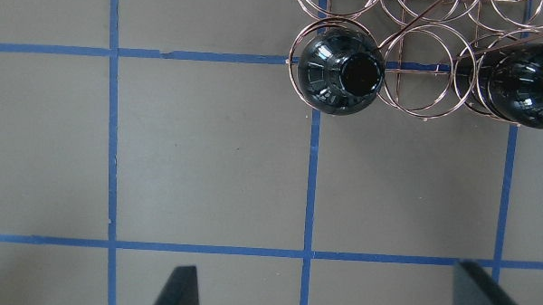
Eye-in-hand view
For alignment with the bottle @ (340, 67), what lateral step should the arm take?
I'd say 1.6 cm to the right.
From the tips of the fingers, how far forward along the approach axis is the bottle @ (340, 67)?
Around 9.2 cm to go.
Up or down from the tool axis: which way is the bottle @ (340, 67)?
Go up.
